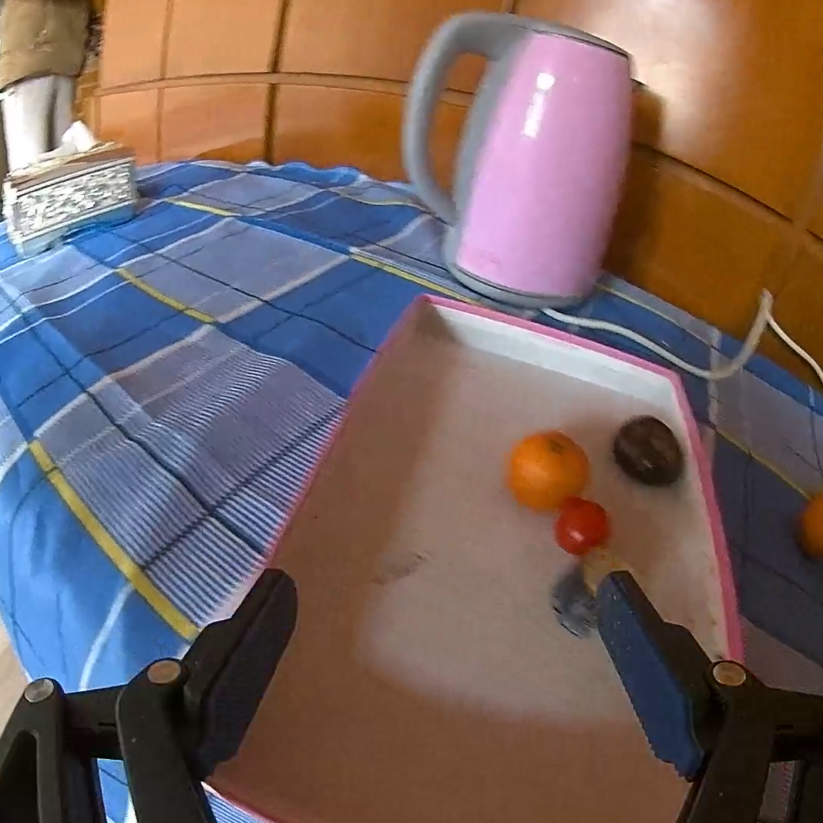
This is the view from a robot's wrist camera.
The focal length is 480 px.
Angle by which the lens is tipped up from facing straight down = 49°
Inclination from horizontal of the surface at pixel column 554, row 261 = 83°
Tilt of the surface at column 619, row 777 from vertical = 90°
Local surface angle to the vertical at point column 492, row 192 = 2°
